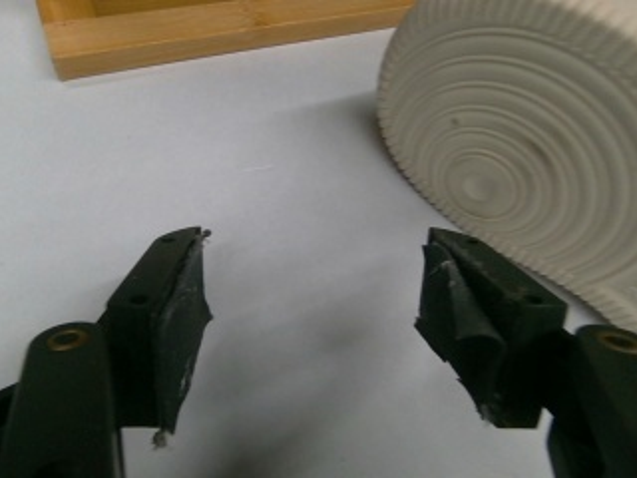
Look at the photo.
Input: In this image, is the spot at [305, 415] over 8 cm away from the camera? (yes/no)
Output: yes
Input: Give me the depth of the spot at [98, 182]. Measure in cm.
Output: It's about 12.9 cm away.
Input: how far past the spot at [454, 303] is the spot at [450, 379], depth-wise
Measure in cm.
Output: The spot at [450, 379] is 4.2 cm farther back.
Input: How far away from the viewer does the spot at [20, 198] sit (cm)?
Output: The spot at [20, 198] sits about 12.1 cm away.
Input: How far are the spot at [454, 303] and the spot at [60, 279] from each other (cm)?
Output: Around 10.0 cm, point to point.
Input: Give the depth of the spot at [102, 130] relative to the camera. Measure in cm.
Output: About 14.0 cm.
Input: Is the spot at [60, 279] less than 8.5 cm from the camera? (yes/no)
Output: no
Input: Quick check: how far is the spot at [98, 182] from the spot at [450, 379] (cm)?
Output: ~12.0 cm
